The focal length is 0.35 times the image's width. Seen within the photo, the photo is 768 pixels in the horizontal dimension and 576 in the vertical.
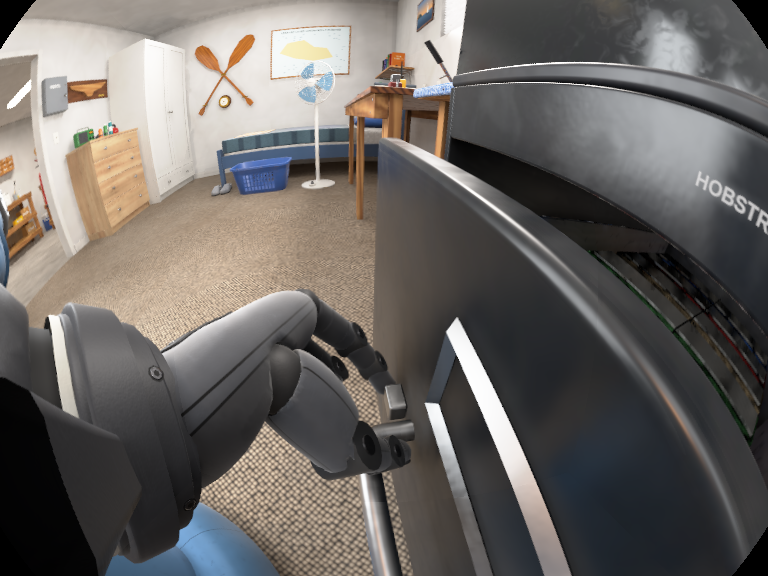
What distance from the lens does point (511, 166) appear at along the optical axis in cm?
23.1

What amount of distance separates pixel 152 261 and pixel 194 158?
2726 mm

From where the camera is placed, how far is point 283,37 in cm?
225.8

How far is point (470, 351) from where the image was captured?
71 millimetres

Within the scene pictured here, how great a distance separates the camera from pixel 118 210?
5.526 ft

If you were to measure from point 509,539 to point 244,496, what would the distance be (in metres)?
0.698

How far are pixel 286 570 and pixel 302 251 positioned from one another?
133.5cm

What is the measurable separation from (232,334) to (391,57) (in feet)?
10.725

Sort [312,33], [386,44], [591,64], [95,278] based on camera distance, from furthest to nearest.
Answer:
[386,44], [312,33], [95,278], [591,64]

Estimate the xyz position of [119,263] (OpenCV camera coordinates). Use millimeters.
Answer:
(-1831, -170, 1247)

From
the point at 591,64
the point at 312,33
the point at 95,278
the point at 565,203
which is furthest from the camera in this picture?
the point at 312,33

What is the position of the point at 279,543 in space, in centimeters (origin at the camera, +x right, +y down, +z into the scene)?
(-22.9, 56.0, 37.7)

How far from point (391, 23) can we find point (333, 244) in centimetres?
338.1

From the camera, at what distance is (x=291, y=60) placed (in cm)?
249.1

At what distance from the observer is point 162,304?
3.190 feet

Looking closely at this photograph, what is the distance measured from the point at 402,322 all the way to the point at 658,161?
5.95 inches

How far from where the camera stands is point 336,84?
111.35 inches

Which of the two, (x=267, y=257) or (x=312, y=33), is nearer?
(x=267, y=257)

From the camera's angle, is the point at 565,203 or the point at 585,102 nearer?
the point at 585,102

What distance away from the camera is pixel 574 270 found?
0.130ft

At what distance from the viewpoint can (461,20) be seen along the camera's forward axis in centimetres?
114.5

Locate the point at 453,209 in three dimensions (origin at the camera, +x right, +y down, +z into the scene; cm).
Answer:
(2.1, -2.4, 8.0)

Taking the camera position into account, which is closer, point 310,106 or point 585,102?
point 585,102
